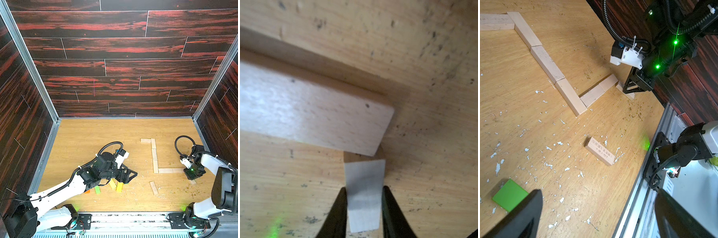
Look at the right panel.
forward gap from the fingertips along the gripper's axis to the loose plank at [599, 151] (inches) = 7
